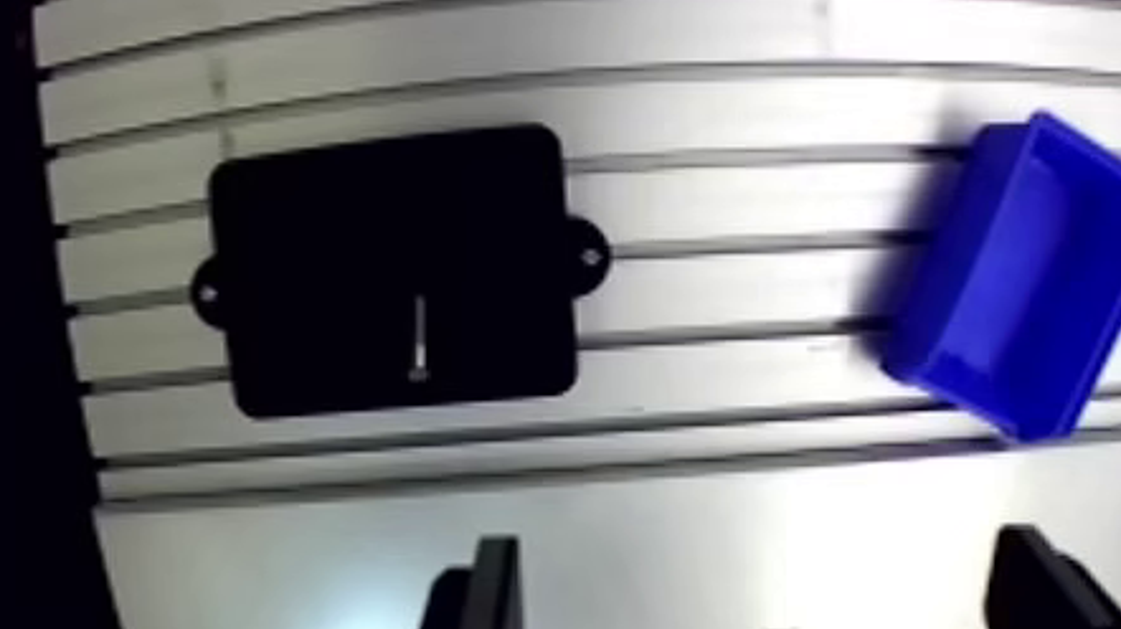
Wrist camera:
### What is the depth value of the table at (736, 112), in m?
0.515 m

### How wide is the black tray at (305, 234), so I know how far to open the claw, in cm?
15.0 cm

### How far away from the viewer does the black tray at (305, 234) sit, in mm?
517 mm

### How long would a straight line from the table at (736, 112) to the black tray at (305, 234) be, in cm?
24.9 cm

